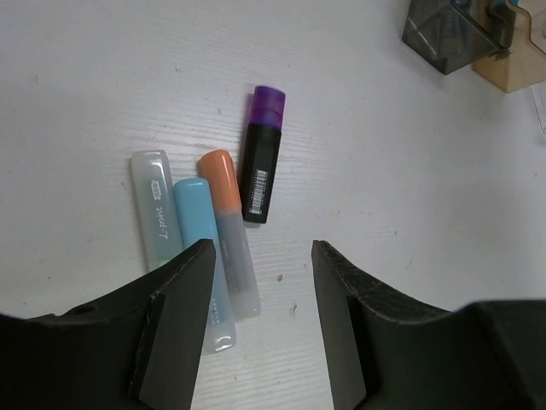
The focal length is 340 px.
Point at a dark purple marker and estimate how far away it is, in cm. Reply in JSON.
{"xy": [262, 144], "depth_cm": 25.0}
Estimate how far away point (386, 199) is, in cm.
32.0
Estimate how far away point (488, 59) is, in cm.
38.3
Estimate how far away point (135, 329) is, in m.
0.066
